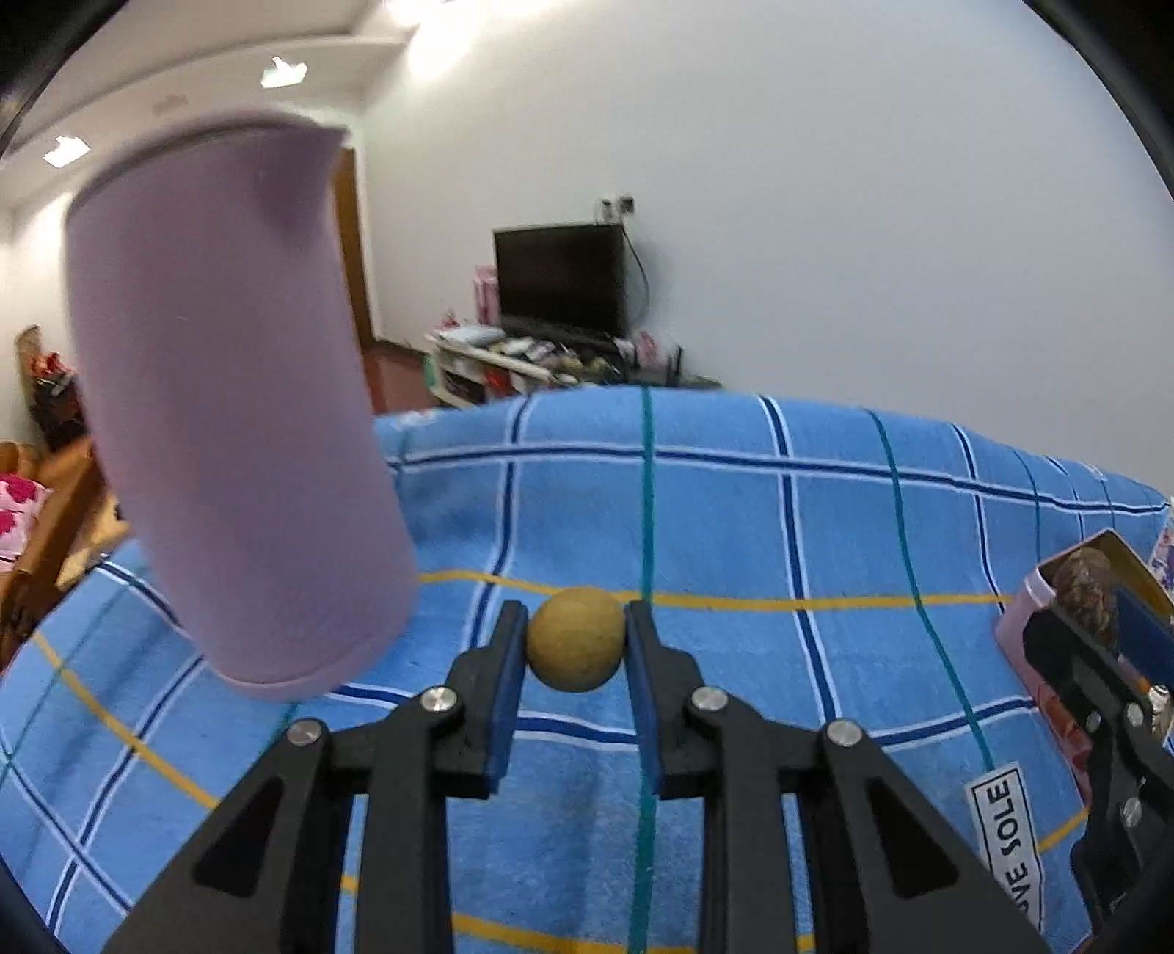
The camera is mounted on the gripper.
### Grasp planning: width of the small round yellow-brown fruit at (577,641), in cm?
2.4 cm

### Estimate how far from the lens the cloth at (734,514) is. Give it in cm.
22.8 cm

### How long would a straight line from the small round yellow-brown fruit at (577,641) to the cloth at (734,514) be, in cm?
15.3 cm

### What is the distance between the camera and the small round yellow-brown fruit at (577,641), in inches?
4.0 in

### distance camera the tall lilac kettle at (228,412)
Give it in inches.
4.3 in

